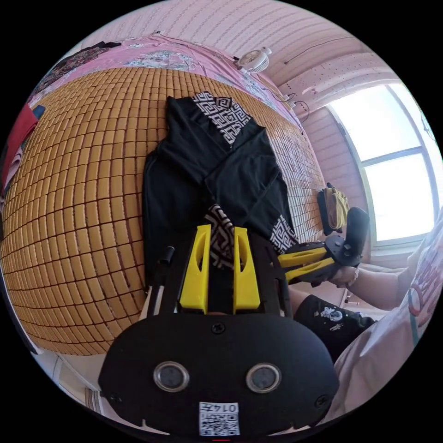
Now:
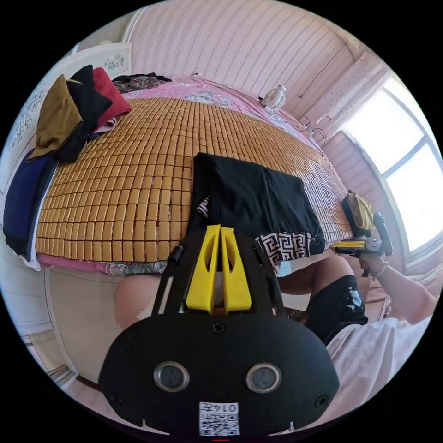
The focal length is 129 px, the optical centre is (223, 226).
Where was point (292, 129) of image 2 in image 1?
[271, 99]
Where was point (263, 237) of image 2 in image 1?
hidden
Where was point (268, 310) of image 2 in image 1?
on the gripper
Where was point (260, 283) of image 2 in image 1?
on the gripper
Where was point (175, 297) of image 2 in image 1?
on the gripper
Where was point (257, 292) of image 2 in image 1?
on the gripper
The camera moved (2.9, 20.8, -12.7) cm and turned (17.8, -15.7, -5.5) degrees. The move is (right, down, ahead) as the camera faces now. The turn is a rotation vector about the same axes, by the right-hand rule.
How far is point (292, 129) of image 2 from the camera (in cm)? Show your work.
Match in image 1: (271, 99)
Lens distortion: too large to triangulate
Depth: about 91.6 cm
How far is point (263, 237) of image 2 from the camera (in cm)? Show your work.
Match in image 1: hidden, so can't triangulate
Depth: about 31.9 cm
